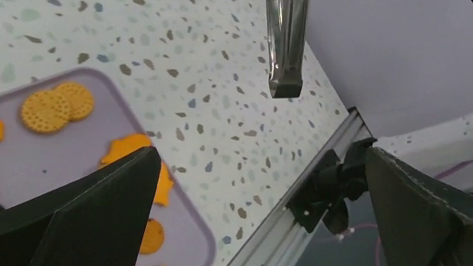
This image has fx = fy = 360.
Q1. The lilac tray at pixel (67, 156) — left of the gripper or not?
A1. Yes

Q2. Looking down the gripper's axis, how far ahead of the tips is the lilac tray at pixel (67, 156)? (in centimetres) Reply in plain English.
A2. The forward distance from the fingertips along the gripper's axis to the lilac tray at pixel (67, 156) is 13.4 cm.

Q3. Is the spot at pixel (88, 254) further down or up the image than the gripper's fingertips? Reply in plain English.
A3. The spot at pixel (88, 254) is further down in the image.

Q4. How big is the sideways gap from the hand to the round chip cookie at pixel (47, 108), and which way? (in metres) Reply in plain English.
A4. For the fingers to line up with the round chip cookie at pixel (47, 108), the hand should shift 0.246 m left.

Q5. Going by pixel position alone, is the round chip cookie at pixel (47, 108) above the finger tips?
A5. Yes.

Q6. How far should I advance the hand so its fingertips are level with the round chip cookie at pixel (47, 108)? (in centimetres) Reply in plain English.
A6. The approach-axis offset between the TCP and the round chip cookie at pixel (47, 108) is 16.7 cm.

